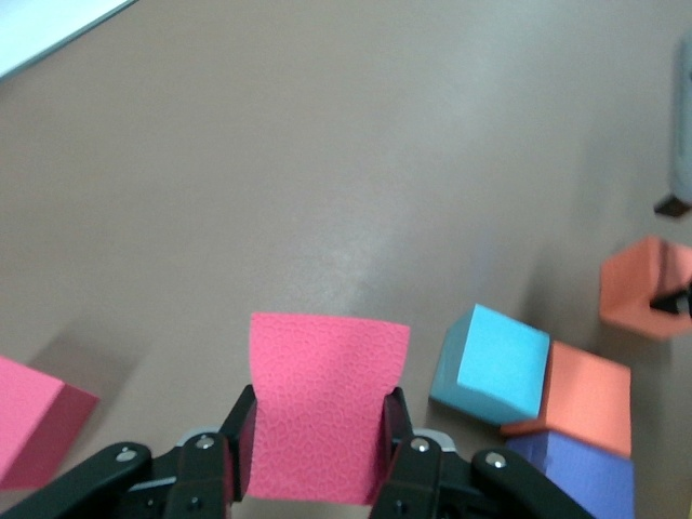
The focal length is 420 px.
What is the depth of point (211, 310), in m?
0.336
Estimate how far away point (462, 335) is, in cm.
31.0
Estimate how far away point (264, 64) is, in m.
0.462
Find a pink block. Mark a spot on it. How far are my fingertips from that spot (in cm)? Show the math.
Where the fingertips would meet: pixel (322, 422), depth ≈ 16.4 cm
Pink block: pixel (322, 406), depth ≈ 14.3 cm
Forward = object depth − fingertip depth = 14.3 − 16.4 = -2.1 cm
Right of the fingertips ≈ 0.1 cm
Down from the fingertips ≈ -1.4 cm
Straight-line distance = √(forward² + right² + down²) = √((-2.1)² + 0.1² + (-1.4)²) = 2.5 cm
